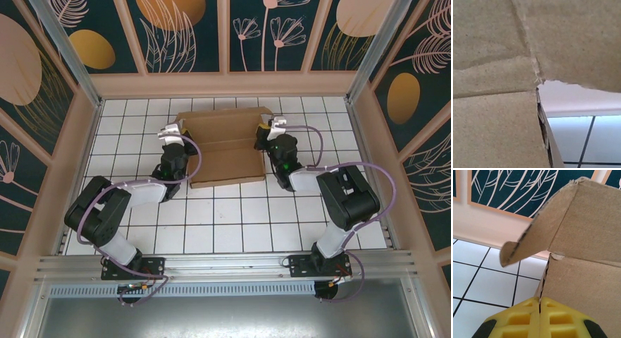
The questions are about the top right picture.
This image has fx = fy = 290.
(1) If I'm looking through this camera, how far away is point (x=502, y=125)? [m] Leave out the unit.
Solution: 0.086
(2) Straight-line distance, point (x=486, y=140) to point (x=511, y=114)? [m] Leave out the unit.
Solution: 0.015
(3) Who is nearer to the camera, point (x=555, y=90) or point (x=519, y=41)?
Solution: point (x=519, y=41)
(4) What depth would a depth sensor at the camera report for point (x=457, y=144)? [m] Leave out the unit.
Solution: 0.095
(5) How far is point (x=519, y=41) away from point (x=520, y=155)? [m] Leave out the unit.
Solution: 0.037
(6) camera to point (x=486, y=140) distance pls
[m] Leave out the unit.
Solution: 0.091
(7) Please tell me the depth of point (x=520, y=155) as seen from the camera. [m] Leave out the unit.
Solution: 0.090
